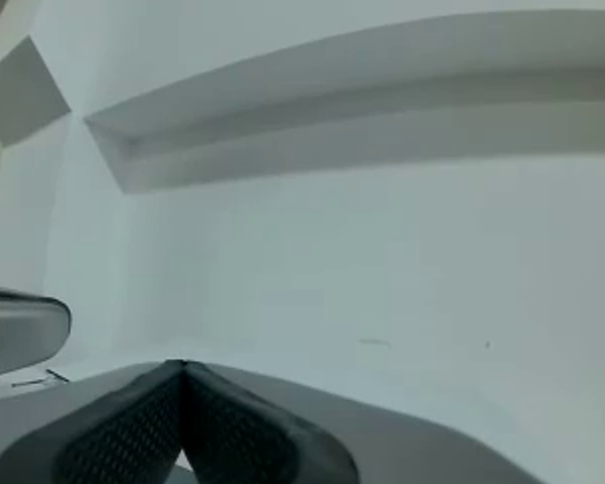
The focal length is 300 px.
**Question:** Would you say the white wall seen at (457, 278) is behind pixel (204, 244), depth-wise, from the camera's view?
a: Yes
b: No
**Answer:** b

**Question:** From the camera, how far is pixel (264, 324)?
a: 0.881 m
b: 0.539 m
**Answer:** b

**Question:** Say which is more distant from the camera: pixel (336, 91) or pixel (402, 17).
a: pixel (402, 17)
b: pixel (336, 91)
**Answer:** b

